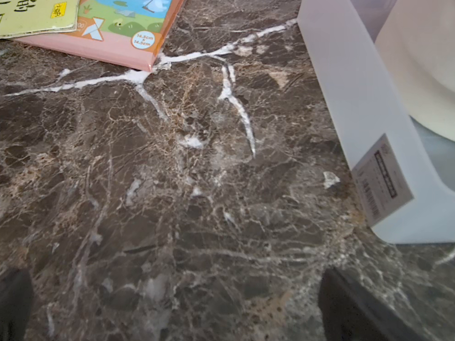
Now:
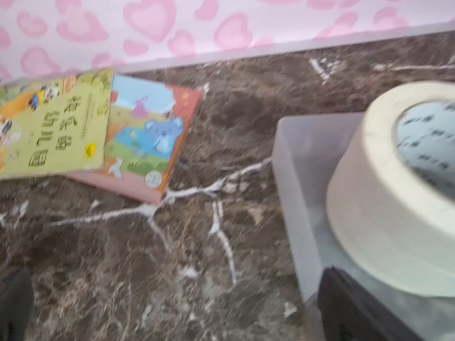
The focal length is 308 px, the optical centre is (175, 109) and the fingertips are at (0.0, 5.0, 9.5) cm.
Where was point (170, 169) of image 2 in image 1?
[165, 31]
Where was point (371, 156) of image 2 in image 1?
out of view
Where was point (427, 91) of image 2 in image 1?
out of view
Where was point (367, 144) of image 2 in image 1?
out of view
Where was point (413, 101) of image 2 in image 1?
out of view
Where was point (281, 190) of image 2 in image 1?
[314, 46]
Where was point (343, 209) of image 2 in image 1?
[419, 32]
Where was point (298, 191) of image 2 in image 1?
[354, 17]
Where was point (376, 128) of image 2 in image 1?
out of view
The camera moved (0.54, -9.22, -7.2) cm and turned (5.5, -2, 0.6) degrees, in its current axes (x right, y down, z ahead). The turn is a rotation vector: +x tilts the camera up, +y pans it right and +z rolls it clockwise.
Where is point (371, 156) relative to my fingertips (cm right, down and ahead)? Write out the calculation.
Same point in image 1: out of view, so can't triangulate
Depth by eye ~ 18.6 cm
Right of the camera ~ 11.9 cm
Down from the camera ~ 2.7 cm
Offset = (right, down, depth) - fingertips = (11.9, 2.7, 18.6) - (0.0, 5.0, 9.5) = (11.9, -2.3, 9.1) cm
Between the fingers? no
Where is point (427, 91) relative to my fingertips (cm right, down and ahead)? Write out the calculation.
Same point in image 1: out of view, so can't triangulate
Depth by eye ~ 21.3 cm
Right of the camera = (x - centre x) * depth / focal length = (427 - 175) * 21.3 / 308 = 17.4 cm
Down from the camera = (y - centre y) * depth / focal length = (91 - 109) * 21.3 / 308 = -1.2 cm
Offset = (right, down, depth) - fingertips = (17.4, -1.2, 21.3) - (0.0, 5.0, 9.5) = (17.4, -6.2, 11.8) cm
Between the fingers? no
